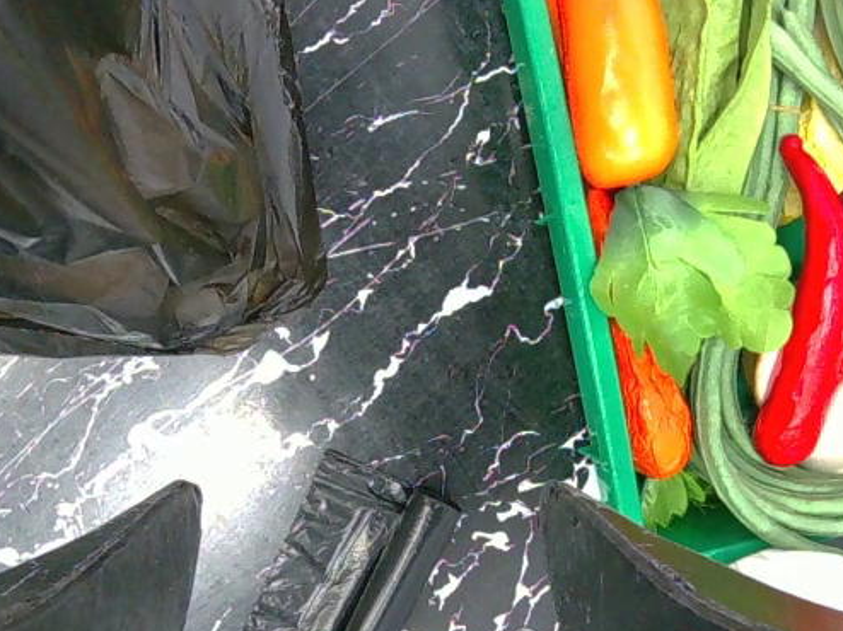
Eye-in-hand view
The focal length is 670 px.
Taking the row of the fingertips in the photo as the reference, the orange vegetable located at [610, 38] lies above it.
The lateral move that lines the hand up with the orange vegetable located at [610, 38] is 9.9 centimetres to the right.
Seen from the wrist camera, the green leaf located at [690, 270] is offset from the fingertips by 14.3 centimetres to the right.
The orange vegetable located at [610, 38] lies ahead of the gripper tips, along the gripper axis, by 21.7 centimetres.
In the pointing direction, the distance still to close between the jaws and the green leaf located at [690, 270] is 16.2 centimetres.
